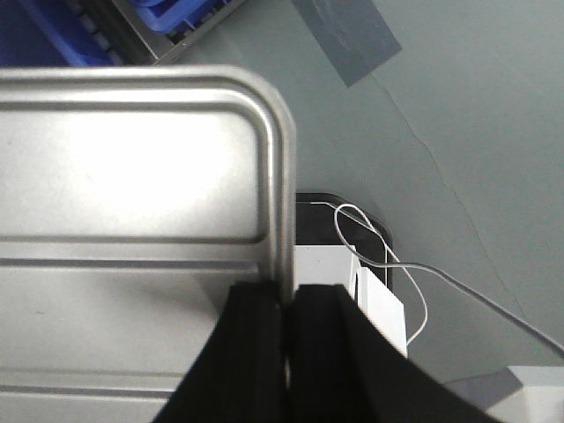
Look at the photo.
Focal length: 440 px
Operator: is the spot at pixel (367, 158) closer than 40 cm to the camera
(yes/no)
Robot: no
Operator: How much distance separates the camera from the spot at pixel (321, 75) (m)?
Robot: Somewhere near 0.938 m.
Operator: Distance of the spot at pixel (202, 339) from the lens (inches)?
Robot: About 5.0 in.
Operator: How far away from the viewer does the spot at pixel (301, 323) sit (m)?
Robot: I'd estimate 0.097 m.
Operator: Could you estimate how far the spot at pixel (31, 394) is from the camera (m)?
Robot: Approximately 0.139 m.
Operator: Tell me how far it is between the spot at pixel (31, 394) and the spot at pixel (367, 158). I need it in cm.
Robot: Close to 85.9 cm.
